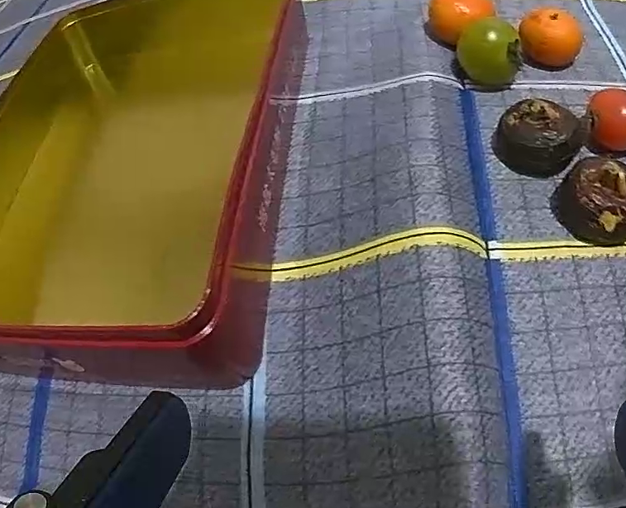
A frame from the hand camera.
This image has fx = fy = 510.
Depth reading at the surface at [157, 424] in mm?
Answer:
Approximately 95 millimeters.
Distance of the surface at [396, 400] from the lens in mm?
Answer:
Estimated at 165 millimeters.
distance camera the surface at [336, 97]
(Unit: mm)
Answer:
268 millimeters from the camera.
What's the range from the camera to the surface at [480, 52] in mm?
Answer:
That's 233 millimeters.
Between the surface at [413, 33] and the surface at [284, 13], which is nearer the lens?
Answer:
The surface at [284, 13], by the look of it.
How far does the camera sit from the surface at [392, 74] in mm?
Answer:
About 269 millimeters from the camera.
How far is the surface at [157, 424] from the surface at [480, 52] in mm?
Answer:
Looks like 226 millimeters.
Find the real distance, not the image one, between the surface at [392, 74] and the surface at [396, 400]. (Unit: mm)
Answer:
The distance is about 183 millimeters.
